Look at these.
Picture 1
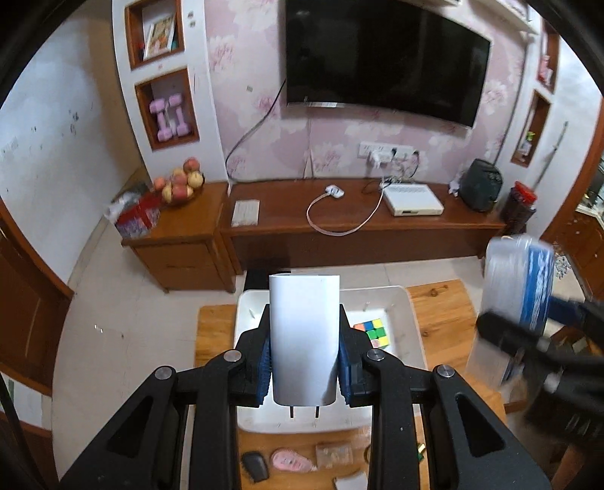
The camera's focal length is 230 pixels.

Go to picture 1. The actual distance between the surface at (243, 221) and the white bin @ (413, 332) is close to 86.8 centimeters.
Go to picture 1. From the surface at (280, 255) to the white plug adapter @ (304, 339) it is 110.5 centimeters.
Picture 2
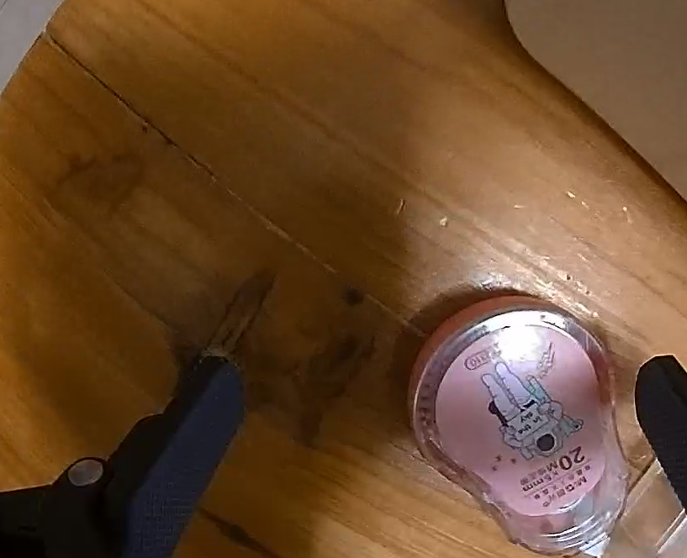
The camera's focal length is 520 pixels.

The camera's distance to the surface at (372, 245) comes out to 11.8 centimeters.
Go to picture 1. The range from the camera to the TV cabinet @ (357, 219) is 104.8 centimeters.
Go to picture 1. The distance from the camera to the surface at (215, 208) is 93.6 centimeters.
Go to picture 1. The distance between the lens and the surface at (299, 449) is 28.2 centimeters.
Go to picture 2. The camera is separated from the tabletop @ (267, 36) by 11.6 centimeters.
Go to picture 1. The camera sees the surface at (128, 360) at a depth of 88.5 centimeters.
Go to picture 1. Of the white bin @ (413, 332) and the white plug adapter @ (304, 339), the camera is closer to the white plug adapter.
